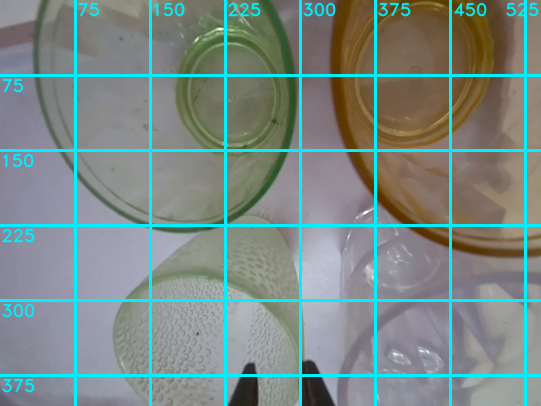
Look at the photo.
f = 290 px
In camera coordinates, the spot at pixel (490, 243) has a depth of 6.8 centimeters.
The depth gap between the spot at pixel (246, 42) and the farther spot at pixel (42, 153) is 3.7 centimeters.
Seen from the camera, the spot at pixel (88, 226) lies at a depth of 19.0 centimeters.
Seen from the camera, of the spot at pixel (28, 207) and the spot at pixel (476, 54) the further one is the spot at pixel (28, 207).
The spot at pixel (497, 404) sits 10.9 centimeters from the camera.
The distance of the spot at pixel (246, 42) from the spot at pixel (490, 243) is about 12.7 centimeters.
